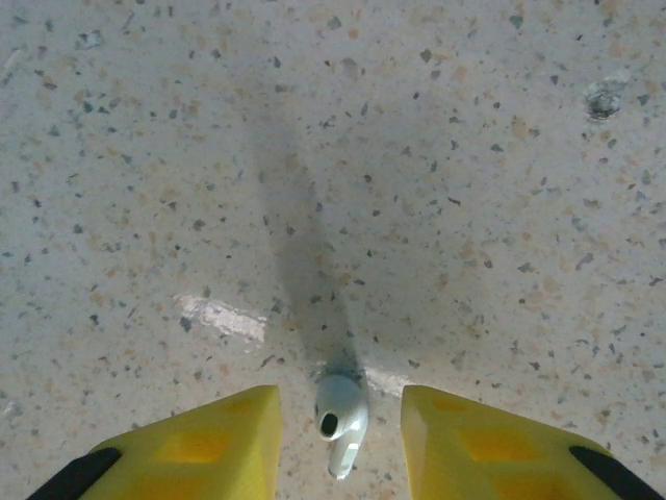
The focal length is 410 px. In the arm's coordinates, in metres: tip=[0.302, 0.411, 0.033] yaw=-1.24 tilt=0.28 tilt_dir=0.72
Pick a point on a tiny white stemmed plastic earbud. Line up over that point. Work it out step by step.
Tiny white stemmed plastic earbud: at (340, 417)
Going straight down, the gripper lands at: (346, 374)
Offset right in the picture: about 0.000 m
Offset up in the picture: about -0.007 m
Picture right, in the arm's axes = (cos(yaw), sin(yaw)) = (cos(-1.24), sin(-1.24)) = (0.325, -0.946)
Picture up, in the arm's axes = (-sin(yaw), cos(yaw)) = (0.946, 0.325)
Move = offset right * picture right + offset up * picture up = 0.000 * (0.325, -0.946) + (-0.007) * (0.946, 0.325) = (-0.007, -0.002) m
Target = tip + move = (0.302, 0.411) + (-0.007, -0.002) = (0.295, 0.409) m
Distance to move = sqrt((-0.007)^2 + (-0.002)^2) = 0.007 m
Already lined up (within 0.02 m)? 0.007 < 0.02, so yes
